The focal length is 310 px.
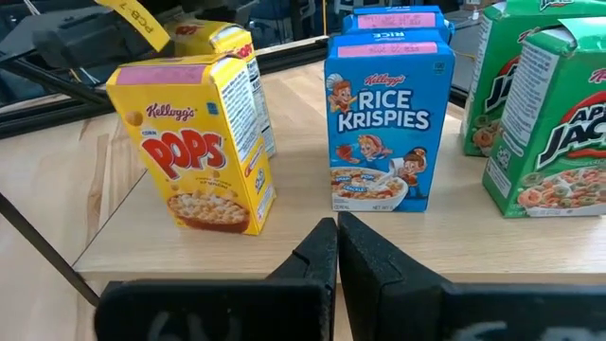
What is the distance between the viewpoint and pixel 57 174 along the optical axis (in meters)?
0.403

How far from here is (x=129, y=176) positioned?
389mm

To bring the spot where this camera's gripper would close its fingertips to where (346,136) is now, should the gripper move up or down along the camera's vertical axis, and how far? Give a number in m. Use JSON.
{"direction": "up", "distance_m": 0.041}

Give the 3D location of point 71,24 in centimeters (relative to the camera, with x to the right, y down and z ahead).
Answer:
(-13.6, -8.7, 18.1)

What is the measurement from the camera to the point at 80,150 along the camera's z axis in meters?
0.455

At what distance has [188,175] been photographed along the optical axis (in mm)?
208

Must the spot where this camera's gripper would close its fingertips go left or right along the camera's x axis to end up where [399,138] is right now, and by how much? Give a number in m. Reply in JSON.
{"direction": "right", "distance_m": 0.049}

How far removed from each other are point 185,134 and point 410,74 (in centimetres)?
13.6

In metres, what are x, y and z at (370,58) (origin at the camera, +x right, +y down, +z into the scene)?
(0.036, -0.062, 0.168)

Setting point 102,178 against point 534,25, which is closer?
point 534,25

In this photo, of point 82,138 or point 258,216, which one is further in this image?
point 82,138

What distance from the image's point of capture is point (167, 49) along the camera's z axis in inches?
8.27

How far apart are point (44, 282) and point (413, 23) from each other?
363mm

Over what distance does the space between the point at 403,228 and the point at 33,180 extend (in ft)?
1.491

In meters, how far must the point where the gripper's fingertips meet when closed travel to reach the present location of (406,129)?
0.107

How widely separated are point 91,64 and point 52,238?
0.214 metres

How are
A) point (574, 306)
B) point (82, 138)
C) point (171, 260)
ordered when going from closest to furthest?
1. point (574, 306)
2. point (171, 260)
3. point (82, 138)

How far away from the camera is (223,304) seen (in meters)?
0.037

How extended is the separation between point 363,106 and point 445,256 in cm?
11.6

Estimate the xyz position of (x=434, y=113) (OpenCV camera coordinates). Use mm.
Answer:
(77, -35, 182)

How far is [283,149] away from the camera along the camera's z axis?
0.338 metres

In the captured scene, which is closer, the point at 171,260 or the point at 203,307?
the point at 203,307

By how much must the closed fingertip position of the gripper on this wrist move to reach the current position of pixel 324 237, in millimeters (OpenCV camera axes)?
(-5, -1, -27)

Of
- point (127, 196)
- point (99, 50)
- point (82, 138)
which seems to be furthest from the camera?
point (82, 138)

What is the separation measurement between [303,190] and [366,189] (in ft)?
0.229

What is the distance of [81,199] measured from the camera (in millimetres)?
358

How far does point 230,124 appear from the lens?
0.184m
